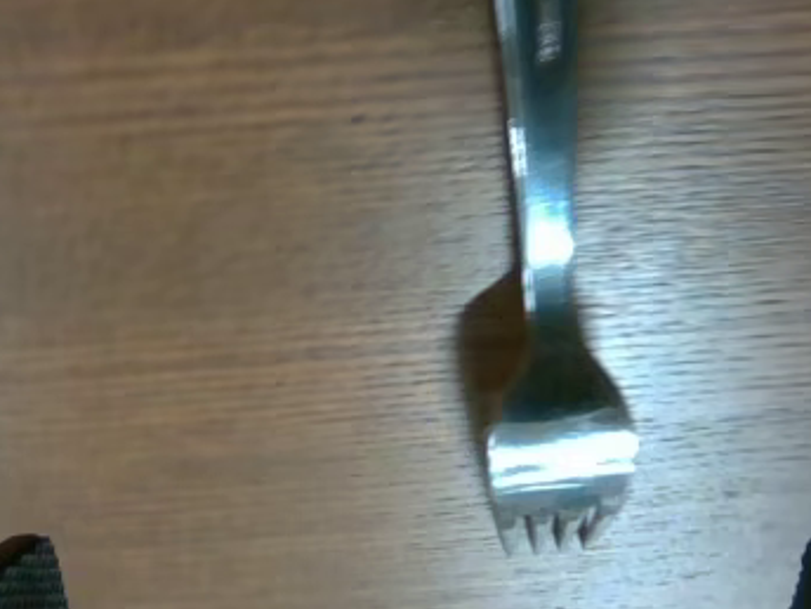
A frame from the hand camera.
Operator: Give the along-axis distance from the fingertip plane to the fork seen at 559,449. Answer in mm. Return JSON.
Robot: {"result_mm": 44}
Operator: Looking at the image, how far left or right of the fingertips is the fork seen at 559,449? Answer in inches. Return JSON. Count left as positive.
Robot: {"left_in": -1.0}
